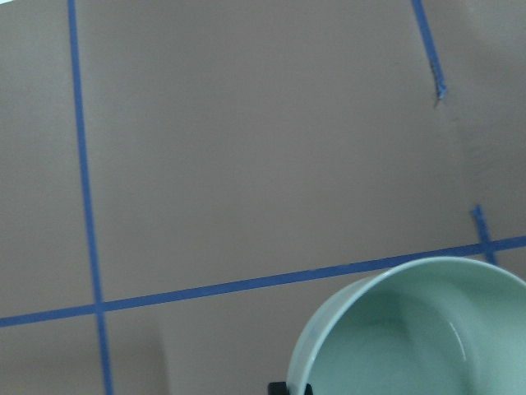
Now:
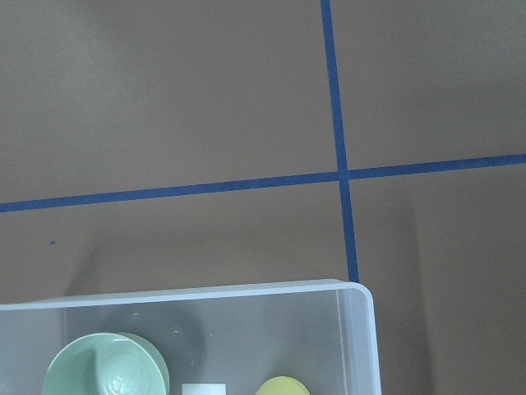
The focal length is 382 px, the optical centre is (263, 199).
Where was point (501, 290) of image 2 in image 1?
out of view
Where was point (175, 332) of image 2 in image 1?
out of view
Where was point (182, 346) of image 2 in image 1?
out of view
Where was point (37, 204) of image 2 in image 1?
out of view
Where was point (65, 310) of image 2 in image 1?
out of view
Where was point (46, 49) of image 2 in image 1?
out of view
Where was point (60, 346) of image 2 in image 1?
out of view
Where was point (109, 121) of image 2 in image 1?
out of view
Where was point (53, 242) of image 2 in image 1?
out of view
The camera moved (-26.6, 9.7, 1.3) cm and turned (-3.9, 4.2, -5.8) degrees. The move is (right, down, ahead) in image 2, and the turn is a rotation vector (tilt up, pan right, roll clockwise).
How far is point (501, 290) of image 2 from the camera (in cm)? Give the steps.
In image 1: out of view, so can't triangulate
Estimated depth ≈ 37.5 cm
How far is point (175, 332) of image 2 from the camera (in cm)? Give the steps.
In image 1: out of view, so can't triangulate
Estimated depth ≈ 39.8 cm
